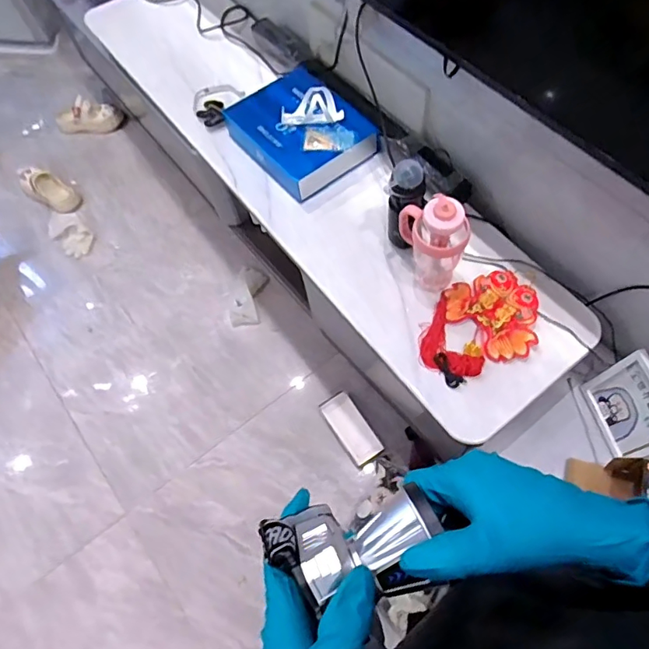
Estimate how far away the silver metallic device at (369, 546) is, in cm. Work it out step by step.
Endpoints: (265, 560), (442, 516)
True size ≈ 11.5 cm
Apparent size = √((442 − 265)² + (560 − 516)²) = 182 px
Focal length ≈ 490 px
Depth = focal length × true size ÷ apparent size = 490 × 11.5 ÷ 182 = 31.0 cm
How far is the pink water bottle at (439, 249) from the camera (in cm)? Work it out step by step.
Endpoints: (437, 193), (437, 292)
True size ≈ 19.3 cm
Apparent size = 292 − 193 = 99 px
Depth = focal length × true size ÷ apparent size = 490 × 19.3 ÷ 99 = 95.5 cm
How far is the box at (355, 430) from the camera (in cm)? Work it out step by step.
Endpoints: (329, 398), (373, 461)
True size ≈ 23.3 cm
Apparent size = √((373 − 329)² + (461 − 398)²) = 77 px
Depth = focal length × true size ÷ apparent size = 490 × 23.3 ÷ 77 = 148.3 cm
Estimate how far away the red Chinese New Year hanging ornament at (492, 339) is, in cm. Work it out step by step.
Endpoints: (419, 337), (538, 338)
True size ≈ 23.7 cm
Apparent size = √((538 − 419)² + (338 − 337)²) = 119 px
Depth = focal length × true size ÷ apparent size = 490 × 23.7 ÷ 119 = 97.6 cm
